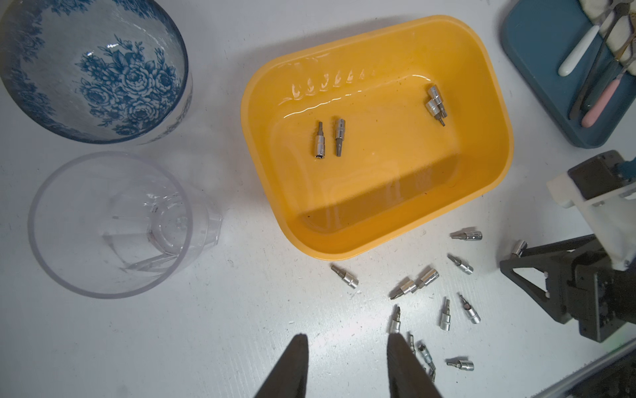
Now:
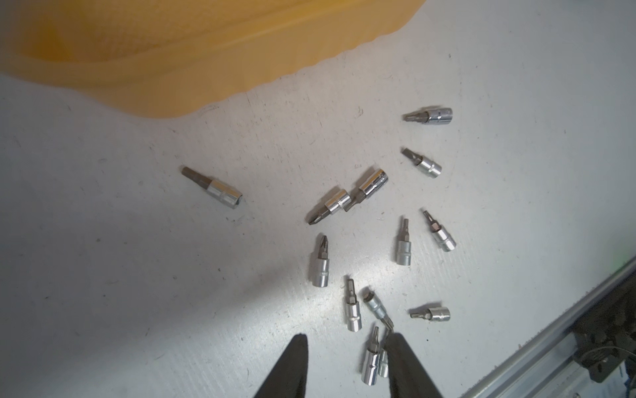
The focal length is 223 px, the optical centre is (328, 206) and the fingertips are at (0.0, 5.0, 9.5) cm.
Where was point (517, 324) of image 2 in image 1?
[525, 381]
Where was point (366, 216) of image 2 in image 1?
[423, 295]
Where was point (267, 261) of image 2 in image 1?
[365, 318]
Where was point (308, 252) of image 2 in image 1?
[387, 315]
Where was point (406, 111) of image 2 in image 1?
[452, 231]
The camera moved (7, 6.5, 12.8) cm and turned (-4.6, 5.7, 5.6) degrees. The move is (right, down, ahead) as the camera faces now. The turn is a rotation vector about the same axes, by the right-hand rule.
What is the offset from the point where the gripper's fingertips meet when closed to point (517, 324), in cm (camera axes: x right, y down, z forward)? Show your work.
In image 1: (525, 381)
Lens distortion: small
With the camera's turn undone = (525, 381) rotated by (4.6, -5.7, -5.6) degrees = (493, 326)
Shift in x = 493 - 517 = -24 px
Pixels from centre = 493 - 328 = 165 px
Depth = (focal length * move right - pixels from centre * move ahead) / shift = (223 * 7 - 165 * 12.8) / (-24) = (1561 - 2112) / (-24) = -551 / (-24) = 23.0 cm
Right of the camera: about 19.5 cm
Down from the camera: about 11.3 cm
Offset = (right, down, depth) - fingertips = (19.5, 11.3, 23.0) - (0.0, 5.0, 9.5) = (19.5, 6.3, 13.5) cm
Would closing now pinch that exact spot? no
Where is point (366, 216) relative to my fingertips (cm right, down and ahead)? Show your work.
In image 1: (423, 295)
Lens distortion: small, but non-square pixels can throw off triangulation
Depth: about 17.4 cm
Right of the camera = (x - centre x) * depth / focal length = (366 - 328) * 17.4 / 223 = 3.0 cm
Down from the camera = (y - centre y) * depth / focal length = (216 - 206) * 17.4 / 223 = 0.8 cm
Offset = (right, down, depth) - fingertips = (3.0, 0.8, 17.4) - (0.0, 5.0, 9.5) = (3.0, -4.2, 7.9) cm
Would closing now pinch that exact spot? no
